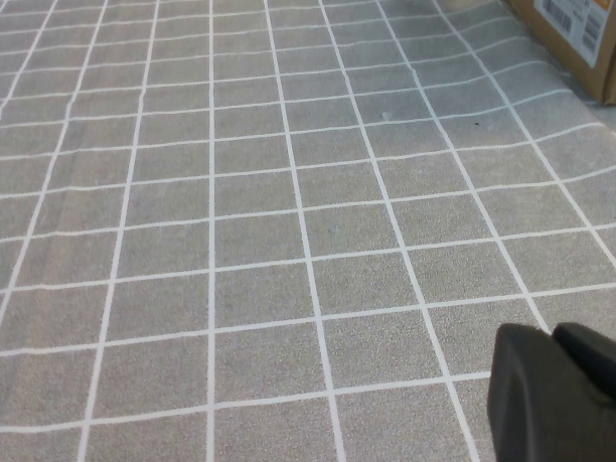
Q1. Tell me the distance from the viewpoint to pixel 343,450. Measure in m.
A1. 0.224 metres

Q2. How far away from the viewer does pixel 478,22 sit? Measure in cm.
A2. 49.3 centimetres

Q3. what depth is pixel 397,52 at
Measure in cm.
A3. 46.3 centimetres

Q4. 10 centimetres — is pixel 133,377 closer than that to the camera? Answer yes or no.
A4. no

